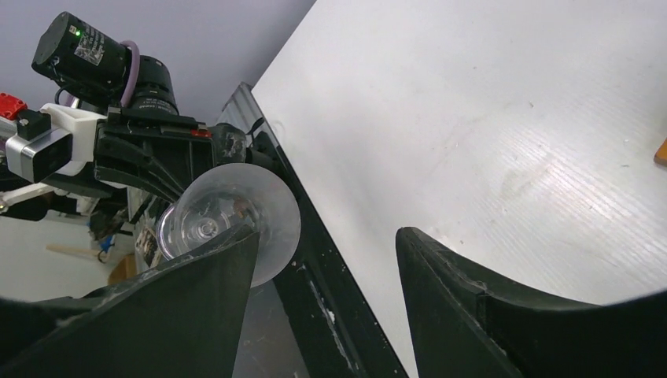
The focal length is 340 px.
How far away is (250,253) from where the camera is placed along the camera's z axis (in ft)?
0.45

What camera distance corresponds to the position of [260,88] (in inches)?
29.74

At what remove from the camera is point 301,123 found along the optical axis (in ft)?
2.07

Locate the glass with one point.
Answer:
(228, 209)

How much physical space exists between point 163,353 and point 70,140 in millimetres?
311

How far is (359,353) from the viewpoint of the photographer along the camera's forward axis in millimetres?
428

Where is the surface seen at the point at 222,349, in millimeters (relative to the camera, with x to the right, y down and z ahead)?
(-33, 50, 104)

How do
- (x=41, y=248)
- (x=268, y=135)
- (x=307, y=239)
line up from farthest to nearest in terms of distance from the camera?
1. (x=41, y=248)
2. (x=268, y=135)
3. (x=307, y=239)

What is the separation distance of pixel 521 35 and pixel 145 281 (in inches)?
18.41

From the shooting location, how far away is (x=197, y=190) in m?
0.21

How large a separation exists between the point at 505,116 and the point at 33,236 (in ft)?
10.15

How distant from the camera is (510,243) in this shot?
35.2 centimetres

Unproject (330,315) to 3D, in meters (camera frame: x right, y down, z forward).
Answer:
(0.000, 0.178, 0.473)

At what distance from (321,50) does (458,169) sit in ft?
1.25

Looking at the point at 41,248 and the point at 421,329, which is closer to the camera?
the point at 421,329

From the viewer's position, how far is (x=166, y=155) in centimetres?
32.5

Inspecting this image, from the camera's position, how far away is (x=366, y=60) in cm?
56.1

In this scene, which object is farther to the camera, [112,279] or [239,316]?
[112,279]
